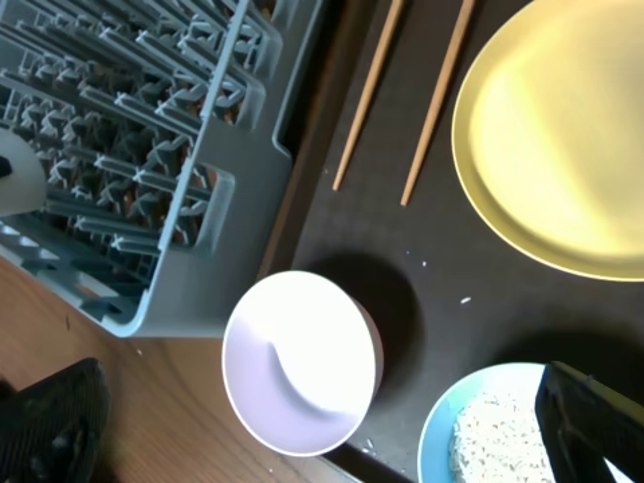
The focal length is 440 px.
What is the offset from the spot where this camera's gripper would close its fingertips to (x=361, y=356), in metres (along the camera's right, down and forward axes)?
(0.029, 0.045, 0.208)

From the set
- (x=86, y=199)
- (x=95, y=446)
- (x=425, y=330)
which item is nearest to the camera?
(x=95, y=446)

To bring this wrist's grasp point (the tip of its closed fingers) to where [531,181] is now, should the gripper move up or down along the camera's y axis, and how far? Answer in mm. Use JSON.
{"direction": "up", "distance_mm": 72}

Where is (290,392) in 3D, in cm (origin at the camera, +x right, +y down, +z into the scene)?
(-2.4, 11.5, 33.2)

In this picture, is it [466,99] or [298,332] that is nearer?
[466,99]

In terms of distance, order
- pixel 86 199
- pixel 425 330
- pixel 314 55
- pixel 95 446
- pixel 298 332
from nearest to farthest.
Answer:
pixel 95 446, pixel 425 330, pixel 298 332, pixel 314 55, pixel 86 199

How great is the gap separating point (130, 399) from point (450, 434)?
1.033ft

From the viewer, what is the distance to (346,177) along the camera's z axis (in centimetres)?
34.0

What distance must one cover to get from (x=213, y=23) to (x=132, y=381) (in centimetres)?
35.7

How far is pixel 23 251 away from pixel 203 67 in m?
0.237

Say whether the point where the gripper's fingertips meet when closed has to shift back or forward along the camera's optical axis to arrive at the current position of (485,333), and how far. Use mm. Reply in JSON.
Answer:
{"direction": "forward", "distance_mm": 184}

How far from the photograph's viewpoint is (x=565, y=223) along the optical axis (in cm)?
26.4

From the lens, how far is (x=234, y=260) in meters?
0.346

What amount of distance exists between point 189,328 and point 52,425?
26.3cm

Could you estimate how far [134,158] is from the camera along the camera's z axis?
0.439 metres

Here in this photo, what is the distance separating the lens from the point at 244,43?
302mm

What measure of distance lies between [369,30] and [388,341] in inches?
9.52

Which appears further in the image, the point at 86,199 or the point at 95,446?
the point at 86,199

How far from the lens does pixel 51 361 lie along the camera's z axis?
19.40 inches

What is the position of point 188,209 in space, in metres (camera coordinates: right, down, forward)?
(-0.093, -0.022, 0.301)

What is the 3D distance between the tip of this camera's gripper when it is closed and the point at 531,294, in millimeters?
218

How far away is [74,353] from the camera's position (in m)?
0.475

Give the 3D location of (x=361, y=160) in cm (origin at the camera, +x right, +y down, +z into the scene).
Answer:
(3.0, -6.3, 33.6)

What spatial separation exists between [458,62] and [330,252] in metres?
0.166

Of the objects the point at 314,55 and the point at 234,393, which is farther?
the point at 314,55

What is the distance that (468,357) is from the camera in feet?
0.924

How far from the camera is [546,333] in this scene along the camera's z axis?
0.861ft
